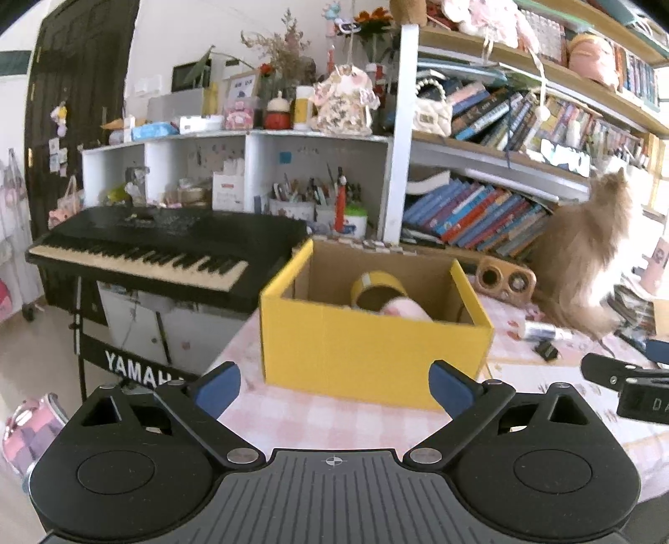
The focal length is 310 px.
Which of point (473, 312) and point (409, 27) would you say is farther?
point (409, 27)

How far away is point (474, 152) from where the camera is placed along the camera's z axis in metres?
0.728

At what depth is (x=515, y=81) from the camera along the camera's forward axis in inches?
21.98

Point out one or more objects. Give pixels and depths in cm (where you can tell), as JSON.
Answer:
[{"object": "yellow tape roll", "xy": [379, 289], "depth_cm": 46.4}, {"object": "black keyboard", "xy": [159, 251], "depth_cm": 65.7}, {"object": "white spray bottle", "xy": [544, 333], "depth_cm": 45.7}, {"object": "yellow cardboard box", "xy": [368, 356], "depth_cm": 30.8}, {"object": "pink plush toy", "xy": [404, 311]}]

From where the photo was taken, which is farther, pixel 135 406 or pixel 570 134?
pixel 570 134

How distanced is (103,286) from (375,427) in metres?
1.327

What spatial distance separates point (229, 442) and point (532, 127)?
932 mm

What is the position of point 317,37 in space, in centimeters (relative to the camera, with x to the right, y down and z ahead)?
(-5.8, -80.7, 76.2)

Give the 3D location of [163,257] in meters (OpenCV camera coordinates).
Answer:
(-0.391, -0.072, 0.629)

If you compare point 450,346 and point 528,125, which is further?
point 528,125

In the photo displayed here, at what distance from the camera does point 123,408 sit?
6.8cm

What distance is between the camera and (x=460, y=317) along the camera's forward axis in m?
0.392

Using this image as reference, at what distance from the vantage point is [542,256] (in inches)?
25.00

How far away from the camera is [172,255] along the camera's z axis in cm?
64.2

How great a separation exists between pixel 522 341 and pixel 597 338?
0.235 m

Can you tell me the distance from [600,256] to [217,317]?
45.13 inches

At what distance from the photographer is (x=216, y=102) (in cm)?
93.2

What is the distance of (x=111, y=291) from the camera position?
1079mm
